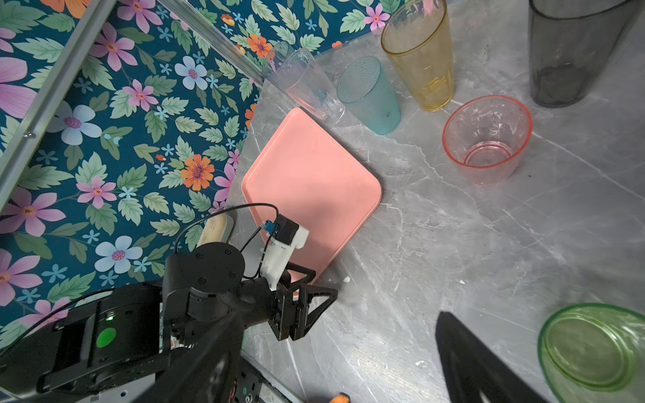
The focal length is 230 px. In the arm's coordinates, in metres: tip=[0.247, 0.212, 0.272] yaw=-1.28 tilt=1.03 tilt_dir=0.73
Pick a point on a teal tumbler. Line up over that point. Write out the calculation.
Teal tumbler: pixel (363, 88)
Spot straight below the gripper: (452, 312)
Error right in the picture: about -0.043 m
Error up in the picture: about 0.280 m
Picture right, in the arm's axes = (cos(yaw), sin(yaw)) = (cos(-1.28), sin(-1.28)) = (0.287, -0.958)
Picture up, in the arm's axes = (-sin(yaw), cos(yaw)) = (0.958, 0.287)
Move = error right * picture right + error up * picture up = -0.043 * (0.287, -0.958) + 0.280 * (0.958, 0.287) = (0.256, 0.122) m
Goal = tip + move = (0.247, 0.212) + (0.256, 0.122) = (0.503, 0.334) m
Distance to move = sqrt(0.256^2 + 0.122^2) = 0.284 m
Already lined up (within 0.02 m)? 0.284 >= 0.02, so no
